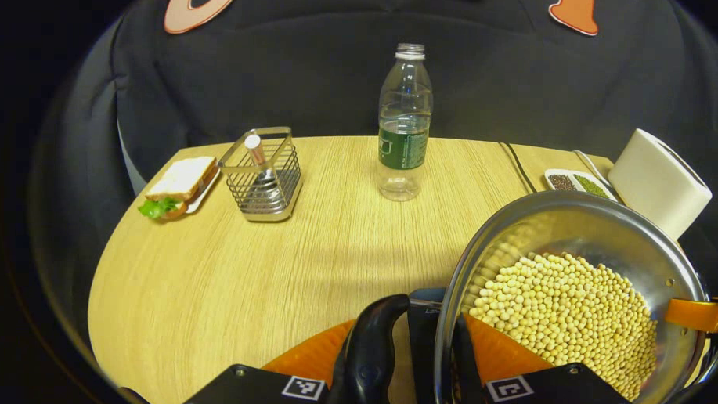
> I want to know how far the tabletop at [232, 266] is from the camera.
26.7 cm
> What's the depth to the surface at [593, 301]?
12.6 cm
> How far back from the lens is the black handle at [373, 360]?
8.7 cm
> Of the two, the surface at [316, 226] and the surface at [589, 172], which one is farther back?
the surface at [589, 172]
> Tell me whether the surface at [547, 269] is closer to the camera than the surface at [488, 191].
yep
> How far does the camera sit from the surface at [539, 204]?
15.1 cm
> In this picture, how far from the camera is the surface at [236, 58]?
41.2 cm
